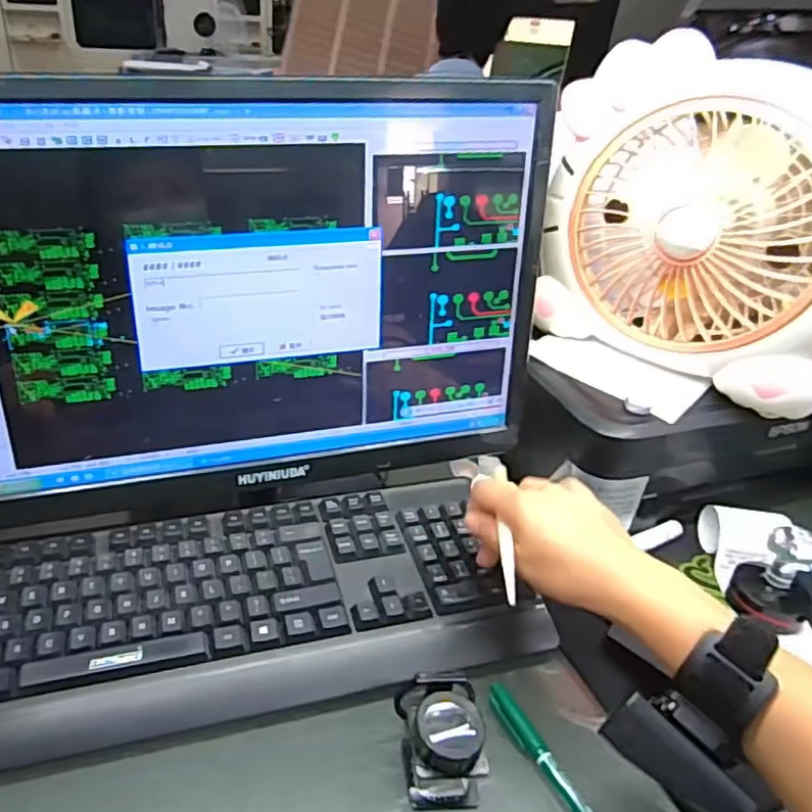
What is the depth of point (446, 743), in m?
0.348
